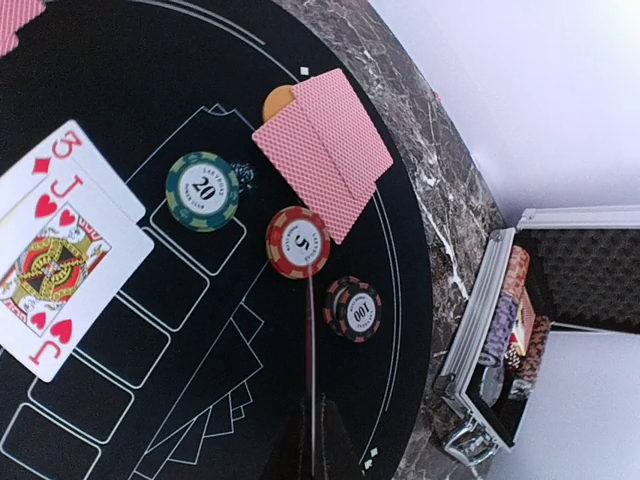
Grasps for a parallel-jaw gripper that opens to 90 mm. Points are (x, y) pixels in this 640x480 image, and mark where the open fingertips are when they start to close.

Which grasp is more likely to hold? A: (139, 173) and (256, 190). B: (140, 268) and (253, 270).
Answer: A

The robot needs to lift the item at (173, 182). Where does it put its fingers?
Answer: [[144, 186], [250, 199]]

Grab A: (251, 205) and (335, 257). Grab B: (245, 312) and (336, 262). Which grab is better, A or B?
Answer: A

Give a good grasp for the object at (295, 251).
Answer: [[232, 217], [342, 265]]

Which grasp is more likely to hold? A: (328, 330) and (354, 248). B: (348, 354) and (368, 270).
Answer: B

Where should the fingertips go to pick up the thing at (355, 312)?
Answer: [[333, 369], [368, 253]]

